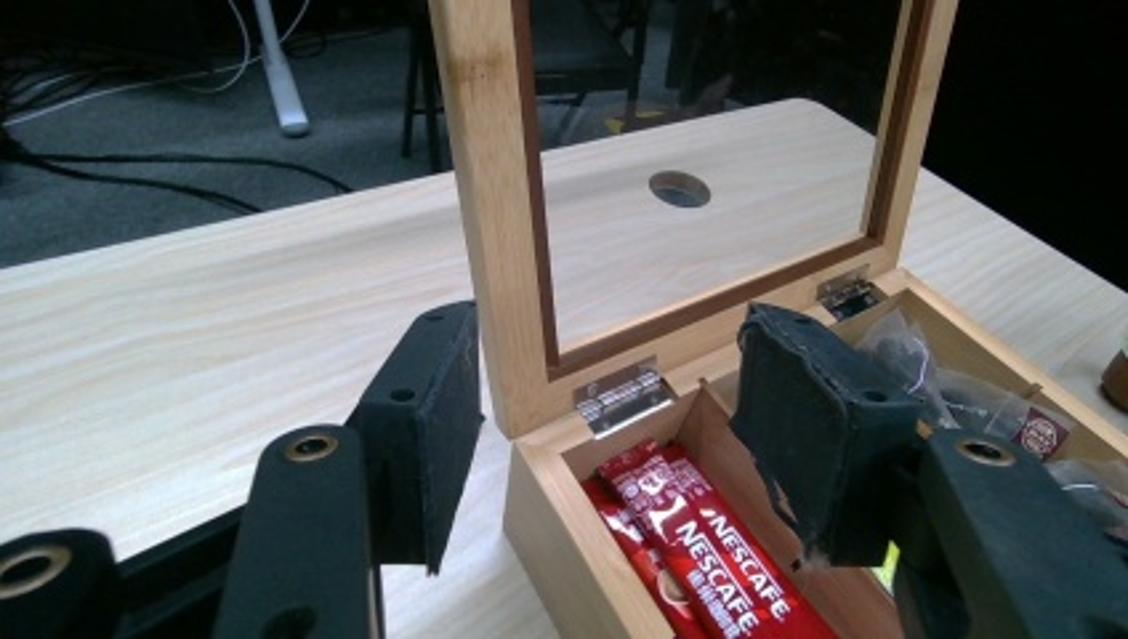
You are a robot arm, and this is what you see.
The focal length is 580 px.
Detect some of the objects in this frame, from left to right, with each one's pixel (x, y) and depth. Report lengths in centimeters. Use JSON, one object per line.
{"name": "wooden box", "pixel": [653, 251], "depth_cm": 21.2}
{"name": "red coffee packet", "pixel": [666, 592], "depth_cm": 19.9}
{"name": "red coffee packet", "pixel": [732, 587], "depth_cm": 19.2}
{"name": "clear plastic packet", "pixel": [951, 398], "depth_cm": 26.1}

